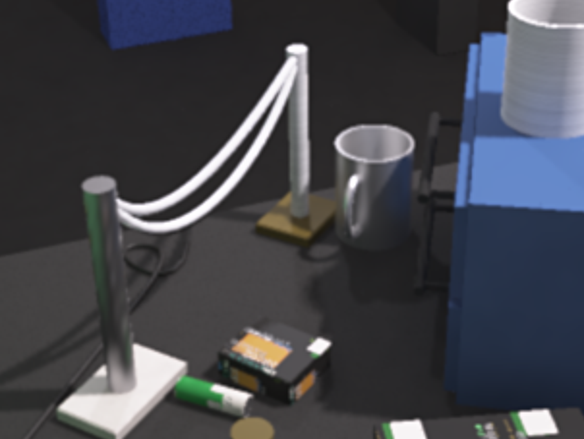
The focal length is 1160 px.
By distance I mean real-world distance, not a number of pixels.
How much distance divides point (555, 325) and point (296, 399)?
0.241 m

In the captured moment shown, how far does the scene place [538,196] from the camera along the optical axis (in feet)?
3.172

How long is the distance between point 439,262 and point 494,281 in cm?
27.1

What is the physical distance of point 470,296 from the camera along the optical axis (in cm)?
100.7

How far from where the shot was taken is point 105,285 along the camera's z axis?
39.36 inches

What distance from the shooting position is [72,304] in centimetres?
120.9

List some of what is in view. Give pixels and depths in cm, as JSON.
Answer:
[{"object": "mug", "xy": [561, 62], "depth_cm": 101.2}]

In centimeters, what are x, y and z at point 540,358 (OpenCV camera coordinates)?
(21.4, 12.0, 102.9)

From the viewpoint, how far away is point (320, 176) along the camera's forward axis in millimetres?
2865

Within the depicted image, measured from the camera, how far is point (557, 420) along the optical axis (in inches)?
37.99

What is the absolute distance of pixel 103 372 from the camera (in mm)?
1091

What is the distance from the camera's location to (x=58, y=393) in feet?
3.539

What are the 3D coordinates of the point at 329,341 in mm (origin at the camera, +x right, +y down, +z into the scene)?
(37, 120, 1151)
